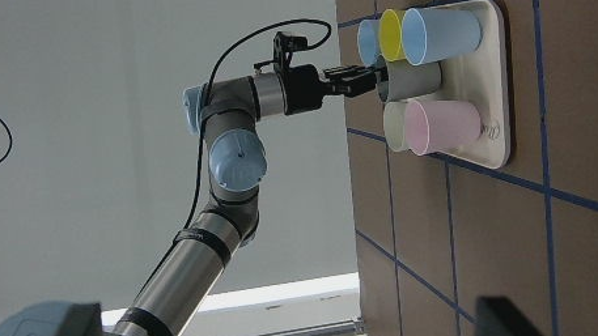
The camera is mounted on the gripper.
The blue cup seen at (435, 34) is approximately 68 millimeters in width.
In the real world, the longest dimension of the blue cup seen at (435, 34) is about 100 millimeters.
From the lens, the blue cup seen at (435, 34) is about 788 millimeters away.
